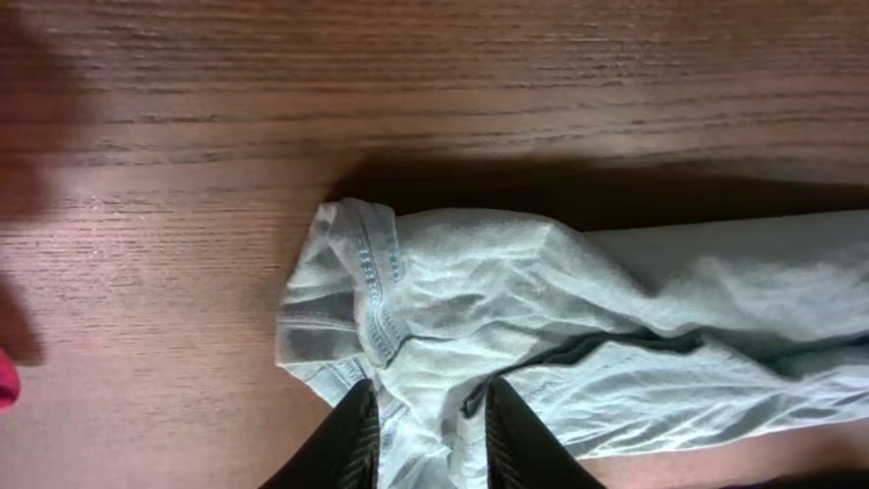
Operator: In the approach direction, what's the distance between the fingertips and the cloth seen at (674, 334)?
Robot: Roughly 5.2 centimetres.
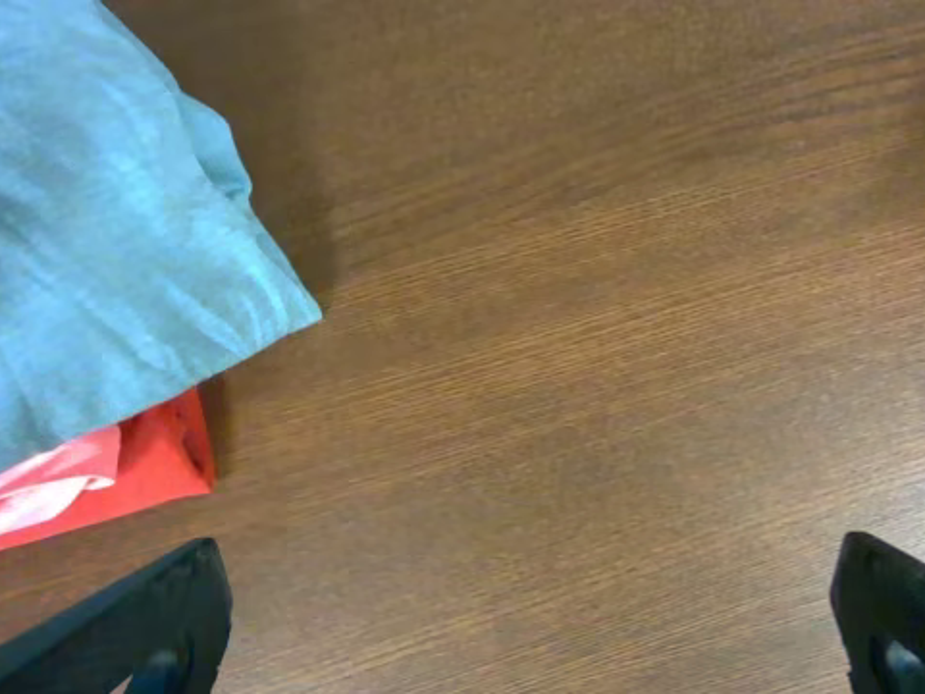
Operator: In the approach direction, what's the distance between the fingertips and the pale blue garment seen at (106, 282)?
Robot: Roughly 13.2 centimetres.
